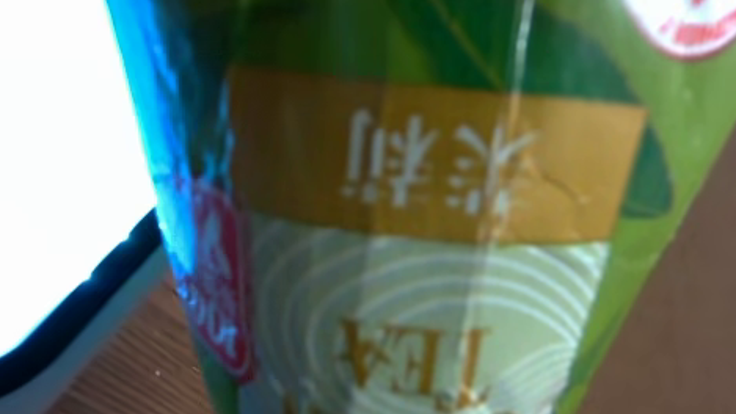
| 3D distance between the spot at (132,347) and the spot at (181,374) | 0.025m |
| camera depth of the spot at (110,402) | 0.170m |
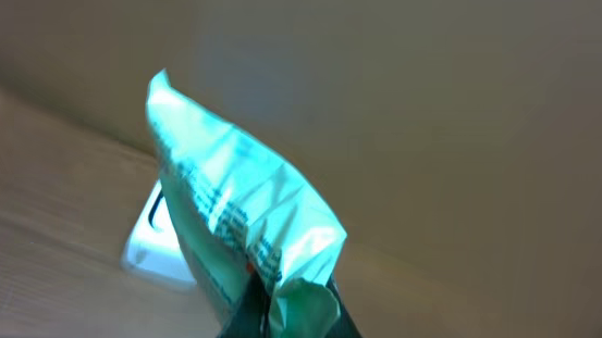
| 3D distance between the spot at (425,332) and the spot at (570,275) | 0.288m |
| camera depth of the spot at (82,80) | 0.470m |
